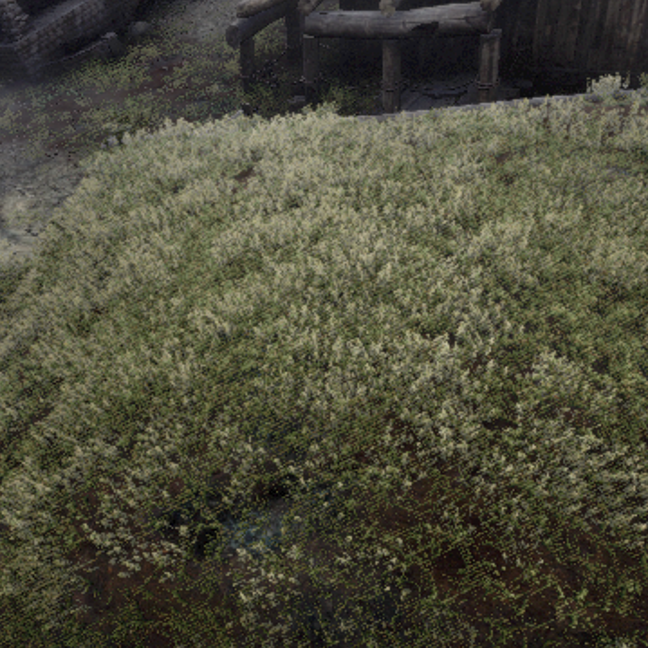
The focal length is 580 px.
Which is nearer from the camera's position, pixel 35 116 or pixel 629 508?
pixel 629 508

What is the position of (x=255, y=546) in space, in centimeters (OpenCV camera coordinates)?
(-51, 160, 420)

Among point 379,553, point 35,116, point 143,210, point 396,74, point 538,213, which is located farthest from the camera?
point 35,116

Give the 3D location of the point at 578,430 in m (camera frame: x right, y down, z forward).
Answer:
(1.86, 0.78, 4.53)

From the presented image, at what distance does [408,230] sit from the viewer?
5866 millimetres

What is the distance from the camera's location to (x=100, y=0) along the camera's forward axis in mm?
19035

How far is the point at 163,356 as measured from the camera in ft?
16.7

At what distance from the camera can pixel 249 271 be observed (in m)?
5.79

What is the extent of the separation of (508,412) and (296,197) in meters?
3.17

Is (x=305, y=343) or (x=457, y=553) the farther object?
(x=305, y=343)

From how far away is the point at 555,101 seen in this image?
7.77 meters

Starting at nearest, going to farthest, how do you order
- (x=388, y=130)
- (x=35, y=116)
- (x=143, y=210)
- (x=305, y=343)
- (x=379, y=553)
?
(x=379, y=553) < (x=305, y=343) < (x=143, y=210) < (x=388, y=130) < (x=35, y=116)

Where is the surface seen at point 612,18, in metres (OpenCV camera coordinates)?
(6.09, -6.53, 12.82)

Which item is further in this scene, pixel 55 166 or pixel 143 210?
pixel 55 166

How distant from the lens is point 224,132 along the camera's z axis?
27.7 feet

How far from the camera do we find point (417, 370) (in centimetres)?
485

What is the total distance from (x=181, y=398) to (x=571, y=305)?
3.47 meters

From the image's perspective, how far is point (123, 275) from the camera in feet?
19.8

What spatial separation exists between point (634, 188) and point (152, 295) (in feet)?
16.3

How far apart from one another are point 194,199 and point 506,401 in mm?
4043

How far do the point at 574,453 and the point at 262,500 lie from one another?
2327 mm

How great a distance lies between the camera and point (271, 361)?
5.10 m

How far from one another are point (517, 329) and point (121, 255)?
167 inches
